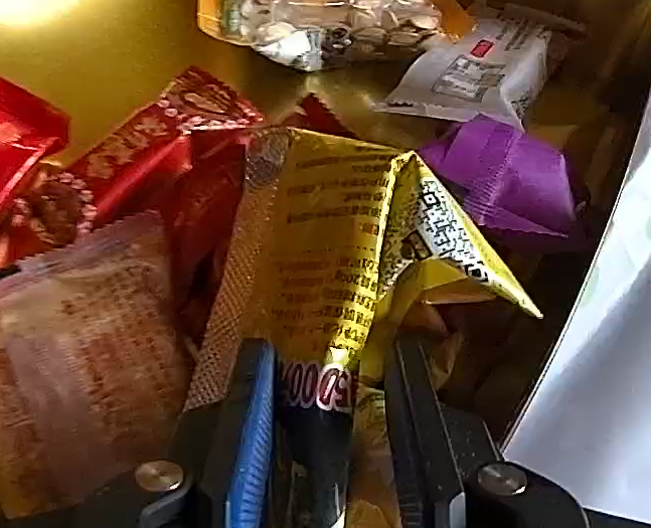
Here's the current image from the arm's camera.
Give me the range from the camera to the surface at <281, 55>. Roughly is fine.

8 inches

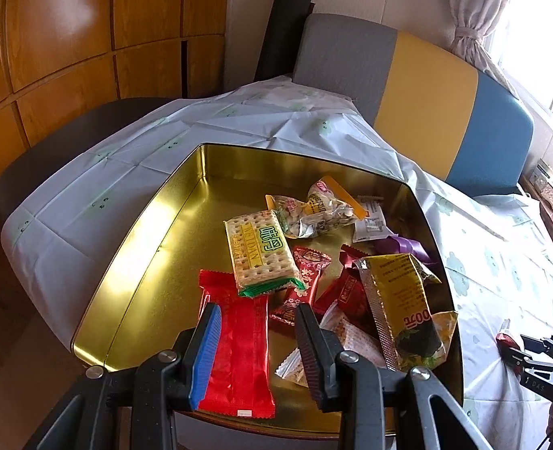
Give me the range from the camera to the surface at <195, 300>. Roughly is fine.

8 inches

